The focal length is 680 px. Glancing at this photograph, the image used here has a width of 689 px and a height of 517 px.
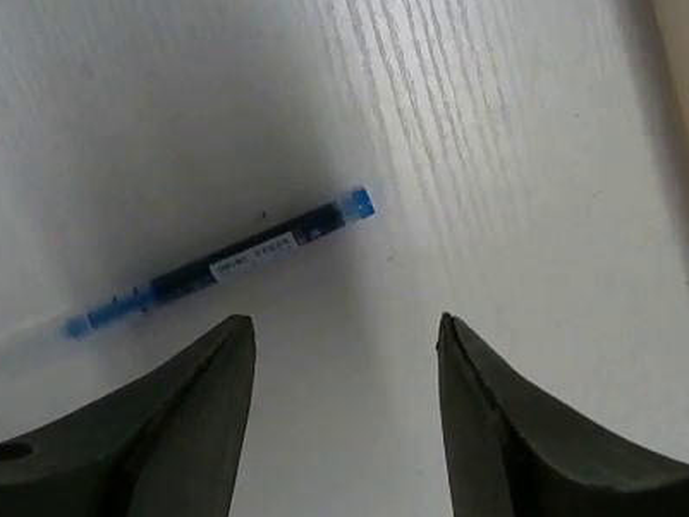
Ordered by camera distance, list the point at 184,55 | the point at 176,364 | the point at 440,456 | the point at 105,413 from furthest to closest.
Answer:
the point at 440,456
the point at 184,55
the point at 176,364
the point at 105,413

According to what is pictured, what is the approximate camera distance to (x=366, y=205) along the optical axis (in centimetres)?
22.4

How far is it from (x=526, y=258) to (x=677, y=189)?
58 mm

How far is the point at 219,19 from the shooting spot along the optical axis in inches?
8.23

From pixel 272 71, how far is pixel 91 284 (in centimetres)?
9.5

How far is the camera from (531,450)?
0.249ft

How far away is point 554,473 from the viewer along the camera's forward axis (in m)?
0.065

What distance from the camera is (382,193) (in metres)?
0.228

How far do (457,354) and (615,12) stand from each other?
0.494 ft

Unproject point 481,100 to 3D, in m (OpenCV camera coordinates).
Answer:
(0.045, -0.052, 0.220)

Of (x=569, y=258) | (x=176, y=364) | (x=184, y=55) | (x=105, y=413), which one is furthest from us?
(x=569, y=258)

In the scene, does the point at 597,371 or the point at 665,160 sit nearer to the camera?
the point at 665,160

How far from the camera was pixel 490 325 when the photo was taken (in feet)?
0.804

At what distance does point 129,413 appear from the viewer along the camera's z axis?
0.298 feet

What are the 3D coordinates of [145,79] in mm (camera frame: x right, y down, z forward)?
(-63, -56, 214)

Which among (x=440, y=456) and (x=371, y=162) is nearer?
(x=371, y=162)

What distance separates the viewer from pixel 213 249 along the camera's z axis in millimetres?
231

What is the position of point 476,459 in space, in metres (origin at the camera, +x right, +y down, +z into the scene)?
(0.019, 0.029, 0.095)

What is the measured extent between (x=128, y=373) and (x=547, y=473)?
0.204m

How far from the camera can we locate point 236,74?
21.4 centimetres

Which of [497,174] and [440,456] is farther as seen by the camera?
[440,456]

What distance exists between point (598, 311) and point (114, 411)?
199mm

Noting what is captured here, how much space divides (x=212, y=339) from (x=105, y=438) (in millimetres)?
45
